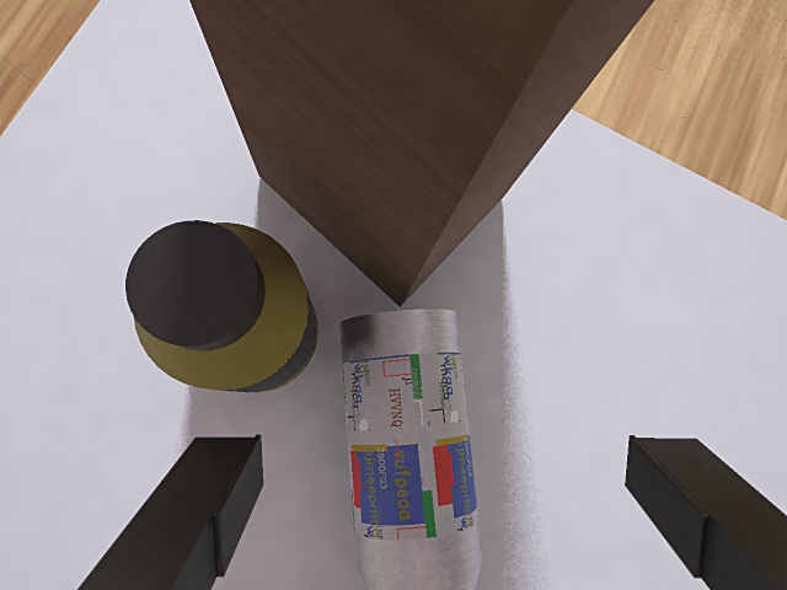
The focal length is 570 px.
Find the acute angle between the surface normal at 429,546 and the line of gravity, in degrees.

4

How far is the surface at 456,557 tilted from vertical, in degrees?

62

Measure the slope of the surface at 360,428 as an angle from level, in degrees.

53

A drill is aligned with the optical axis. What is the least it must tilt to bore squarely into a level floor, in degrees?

11

